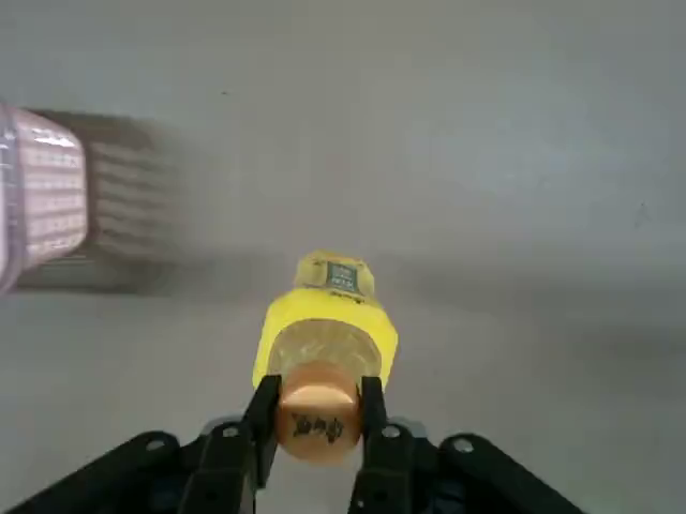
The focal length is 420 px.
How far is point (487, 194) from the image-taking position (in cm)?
54.1

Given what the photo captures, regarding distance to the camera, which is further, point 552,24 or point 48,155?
point 552,24

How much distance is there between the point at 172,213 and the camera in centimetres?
51.3

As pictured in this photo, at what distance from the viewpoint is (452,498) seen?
0.10m

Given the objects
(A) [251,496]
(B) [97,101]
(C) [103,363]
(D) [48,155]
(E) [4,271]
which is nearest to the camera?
(A) [251,496]

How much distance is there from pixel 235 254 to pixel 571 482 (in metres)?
0.60

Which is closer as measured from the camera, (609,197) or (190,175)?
(190,175)

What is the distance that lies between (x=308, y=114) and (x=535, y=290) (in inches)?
15.07

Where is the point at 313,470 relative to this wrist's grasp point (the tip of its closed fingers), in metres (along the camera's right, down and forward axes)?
(-0.037, 0.247, 0.436)

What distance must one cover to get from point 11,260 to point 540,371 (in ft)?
2.06

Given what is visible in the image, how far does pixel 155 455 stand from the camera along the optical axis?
0.10 metres

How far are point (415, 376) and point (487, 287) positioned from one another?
0.516 ft

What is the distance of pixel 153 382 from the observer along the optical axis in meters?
0.55

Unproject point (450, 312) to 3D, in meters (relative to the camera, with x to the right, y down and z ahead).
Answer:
(0.144, 0.067, 0.565)

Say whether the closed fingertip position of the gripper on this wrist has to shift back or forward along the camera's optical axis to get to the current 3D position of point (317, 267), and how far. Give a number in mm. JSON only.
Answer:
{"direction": "forward", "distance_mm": 106}

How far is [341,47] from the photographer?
19.53 inches

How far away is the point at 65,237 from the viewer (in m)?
0.44

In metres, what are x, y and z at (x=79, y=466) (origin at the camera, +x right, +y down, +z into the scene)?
(-0.361, 0.277, 0.561)

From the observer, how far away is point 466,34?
0.50m

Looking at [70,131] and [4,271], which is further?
[70,131]

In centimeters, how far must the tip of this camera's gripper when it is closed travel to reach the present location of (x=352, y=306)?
4.4

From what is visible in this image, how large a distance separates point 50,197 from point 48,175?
0.02m

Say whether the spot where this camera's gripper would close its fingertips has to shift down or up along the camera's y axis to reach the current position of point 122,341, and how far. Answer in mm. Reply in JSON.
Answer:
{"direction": "down", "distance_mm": 51}

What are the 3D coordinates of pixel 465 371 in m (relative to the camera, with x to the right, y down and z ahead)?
(0.170, 0.152, 0.582)

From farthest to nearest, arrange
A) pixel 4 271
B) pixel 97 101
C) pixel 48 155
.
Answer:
pixel 97 101 → pixel 48 155 → pixel 4 271

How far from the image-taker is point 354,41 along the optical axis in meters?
0.50

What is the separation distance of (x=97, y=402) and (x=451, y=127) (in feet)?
1.92
